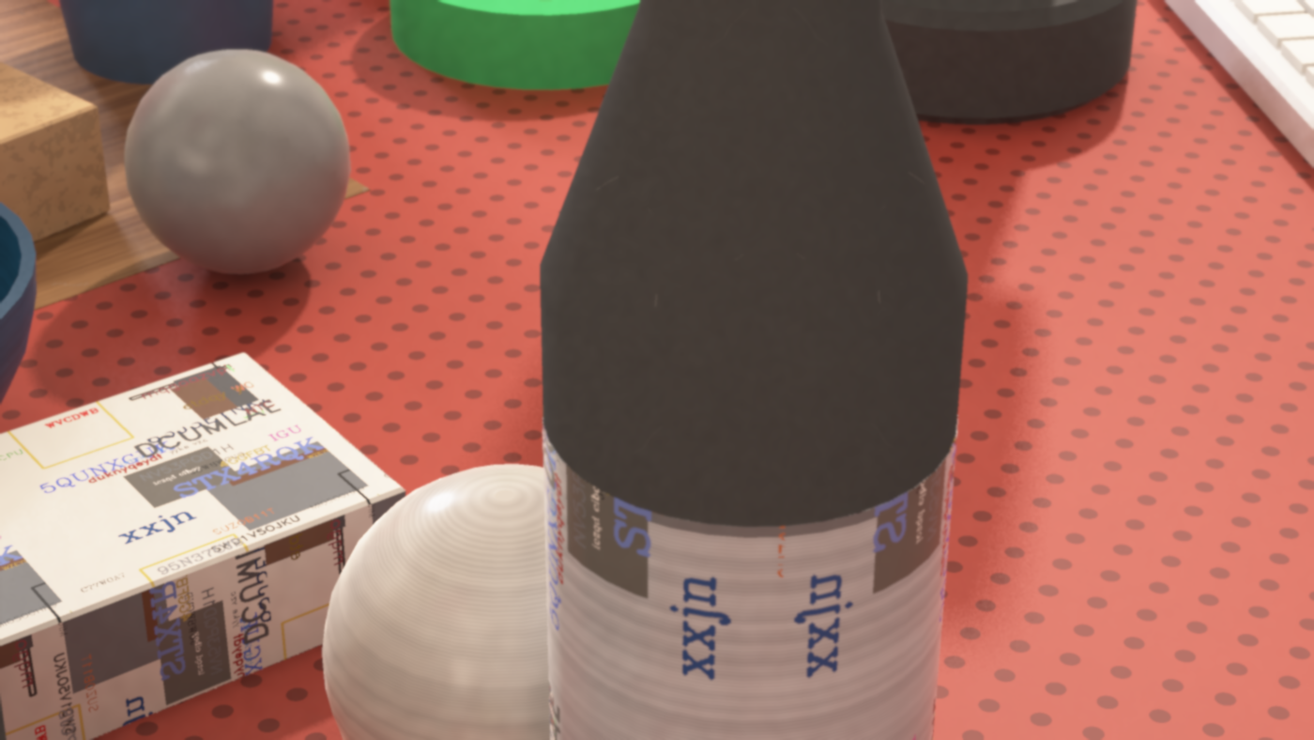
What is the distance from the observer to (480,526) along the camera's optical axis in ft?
1.358

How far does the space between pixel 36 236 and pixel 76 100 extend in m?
0.038

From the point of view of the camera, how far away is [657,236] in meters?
0.316

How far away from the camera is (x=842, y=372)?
12.49 inches

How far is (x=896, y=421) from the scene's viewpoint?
0.326 m

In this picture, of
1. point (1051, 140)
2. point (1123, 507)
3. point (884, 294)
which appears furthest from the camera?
point (1051, 140)

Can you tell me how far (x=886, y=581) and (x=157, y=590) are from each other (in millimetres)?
176

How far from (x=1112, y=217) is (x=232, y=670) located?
0.290m

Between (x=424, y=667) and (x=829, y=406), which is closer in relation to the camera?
(x=829, y=406)

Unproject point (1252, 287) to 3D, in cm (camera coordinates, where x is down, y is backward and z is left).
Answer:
(-2.1, -62.4, -15.3)

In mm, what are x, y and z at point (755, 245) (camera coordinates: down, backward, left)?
(-16, -312, -13)

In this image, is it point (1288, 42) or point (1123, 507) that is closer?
point (1123, 507)

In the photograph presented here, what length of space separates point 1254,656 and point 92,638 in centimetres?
22.9

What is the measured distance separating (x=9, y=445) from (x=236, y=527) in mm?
59

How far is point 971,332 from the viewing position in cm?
60.3

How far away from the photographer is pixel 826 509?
327mm

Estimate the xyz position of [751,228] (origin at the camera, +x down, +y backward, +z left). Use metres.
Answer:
(-0.018, -0.312, -0.012)

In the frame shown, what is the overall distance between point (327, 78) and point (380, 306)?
0.144 m

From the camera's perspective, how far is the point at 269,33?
750 mm

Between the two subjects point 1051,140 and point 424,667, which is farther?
point 1051,140

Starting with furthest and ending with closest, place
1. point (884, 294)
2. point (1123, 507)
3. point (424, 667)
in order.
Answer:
point (1123, 507) → point (424, 667) → point (884, 294)

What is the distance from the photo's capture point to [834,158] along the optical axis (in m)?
0.312

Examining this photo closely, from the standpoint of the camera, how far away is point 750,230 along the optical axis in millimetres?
312
